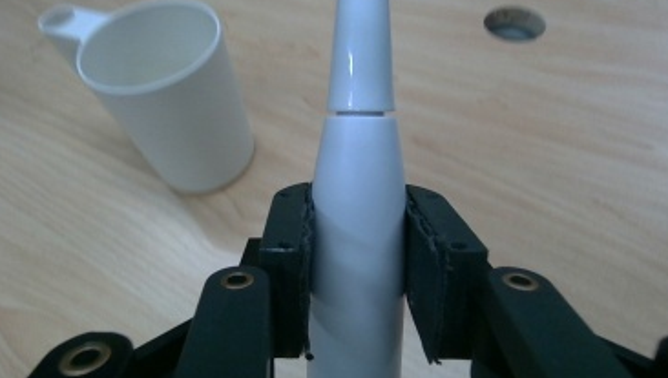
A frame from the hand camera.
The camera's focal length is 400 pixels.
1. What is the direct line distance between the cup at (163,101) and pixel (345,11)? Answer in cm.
Somewhere around 13.5 centimetres.
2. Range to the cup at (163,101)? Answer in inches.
The cup at (163,101) sits about 7.6 inches away.
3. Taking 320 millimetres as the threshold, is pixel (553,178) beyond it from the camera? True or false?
false
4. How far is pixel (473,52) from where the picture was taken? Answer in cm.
The depth is 32.5 centimetres.
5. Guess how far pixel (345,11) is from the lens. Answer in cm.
Looks like 9.1 centimetres.
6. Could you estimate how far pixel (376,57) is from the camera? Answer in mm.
It's about 90 millimetres away.
